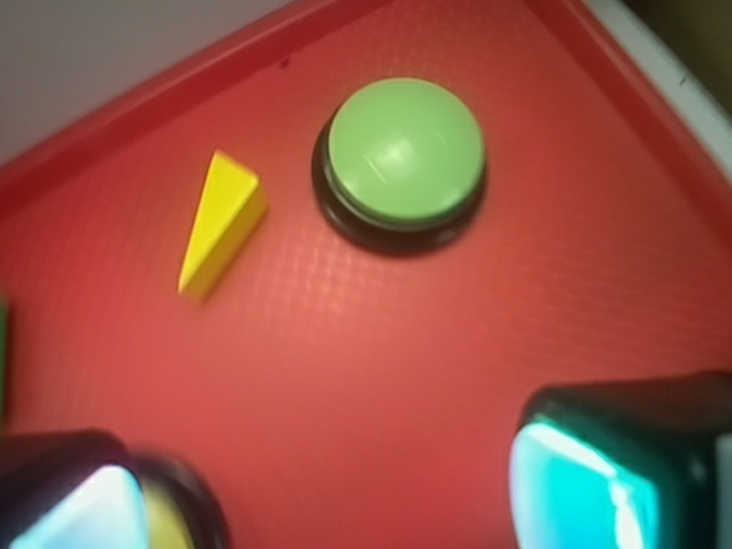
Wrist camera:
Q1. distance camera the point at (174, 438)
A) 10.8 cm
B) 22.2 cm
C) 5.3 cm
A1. B)

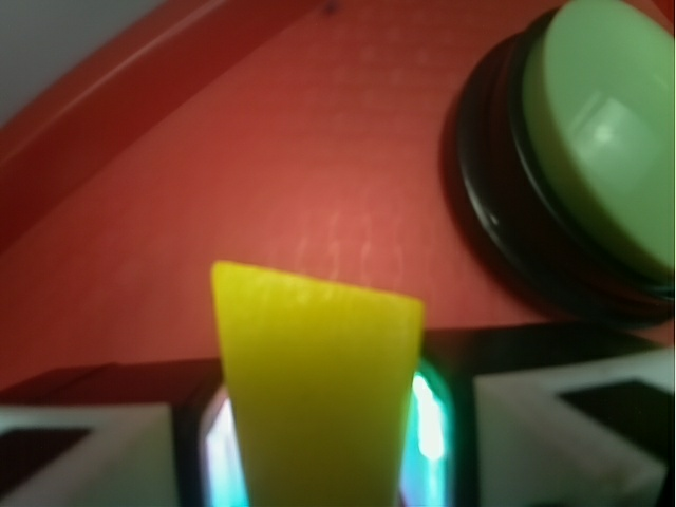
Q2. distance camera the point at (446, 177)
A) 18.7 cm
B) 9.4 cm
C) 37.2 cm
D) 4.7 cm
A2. B)

